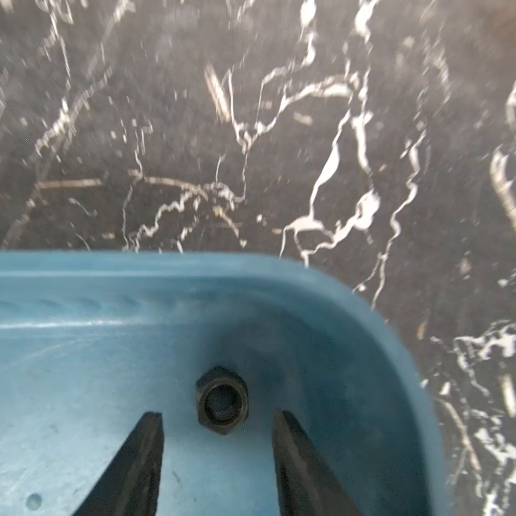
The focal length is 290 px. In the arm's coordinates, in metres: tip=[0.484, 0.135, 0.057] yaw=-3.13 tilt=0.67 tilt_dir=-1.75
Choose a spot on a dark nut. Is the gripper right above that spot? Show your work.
Dark nut: pixel (221, 388)
Where the gripper would land: (211, 404)
Error right in the image ~ 0.004 m
Error up in the image ~ 0.006 m
Image right, in the arm's axes = (cos(yaw), sin(yaw)) = (cos(-3.13), sin(-3.13)) = (-1.000, -0.012)
Image up, in the arm's axes = (-sin(yaw), cos(yaw)) = (0.012, -1.000)
Move = error right * image right + error up * image up = 0.004 * (-1.000, -0.012) + 0.006 * (0.012, -1.000) = (-0.004, -0.006) m
New position = tip + move = (0.484, 0.135) + (-0.004, -0.006) = (0.480, 0.129) m
Length of the move = sqrt((-0.004)**2 + (-0.006)**2) = 0.007 m
Lined up (within 0.02 m)? 0.007 < 0.02, so yes
